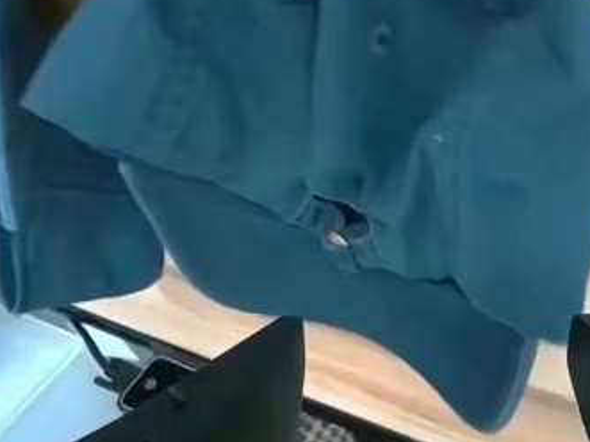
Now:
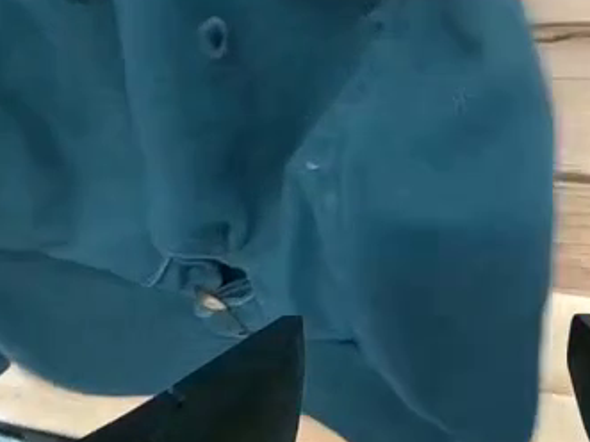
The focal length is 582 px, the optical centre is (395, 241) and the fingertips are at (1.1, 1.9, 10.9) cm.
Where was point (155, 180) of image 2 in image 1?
[319, 136]
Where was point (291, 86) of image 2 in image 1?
[429, 78]
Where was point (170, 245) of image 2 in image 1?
[318, 187]
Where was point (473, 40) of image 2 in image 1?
[567, 59]
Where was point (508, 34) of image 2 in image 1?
out of view
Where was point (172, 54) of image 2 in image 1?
[353, 48]
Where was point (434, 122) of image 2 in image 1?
[532, 114]
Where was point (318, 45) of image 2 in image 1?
[453, 50]
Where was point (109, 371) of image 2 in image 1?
[244, 288]
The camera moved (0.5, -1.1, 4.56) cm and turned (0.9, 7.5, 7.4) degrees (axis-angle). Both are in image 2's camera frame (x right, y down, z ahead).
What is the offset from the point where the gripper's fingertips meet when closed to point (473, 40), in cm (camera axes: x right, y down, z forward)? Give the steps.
Match in image 1: (567, 59)
Lens distortion: small
Without the rotation = (567, 59) rotated by (-0.9, -7.5, -7.4) degrees = (463, 59)
Shift in y = 59 - 40 = 19 px
Pixels from centre = 59 - 241 = -182 px
Depth = (focal length · move down - pixels from centre · move ahead) / shift = (582 · (-1.1) - (-182) · 4.56) / 19 = (-640.2 - (-829.92)) / 19 = 189.72 / 19 = 10.0 cm
Right of the camera = (x - centre x) · depth / focal length = (473 - 395) · 10.0 / 582 = 1.3 cm
Down from the camera = (y - centre y) · depth / focal length = (40 - 241) · 10.0 / 582 = -3.5 cm
Offset = (right, down, depth) - fingertips = (1.3, -3.5, 10.0) - (1.1, 1.9, 10.9) = (0.2, -5.4, -0.9) cm
Would closing now pinch that exact spot? no
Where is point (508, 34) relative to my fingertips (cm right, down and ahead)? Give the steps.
Match in image 1: out of view, so can't triangulate
Depth by eye ≈ 10.4 cm
Right of the camera = (x - centre x) · depth / focal length = (508 - 395) · 10.4 / 582 = 2.0 cm
Down from the camera = (y - centre y) · depth / focal length = (34 - 241) · 10.4 / 582 = -3.7 cm
Offset = (right, down, depth) - fingertips = (2.0, -3.7, 10.4) - (1.1, 1.9, 10.9) = (0.9, -5.6, -0.5) cm
Would closing now pinch that exact spot? no
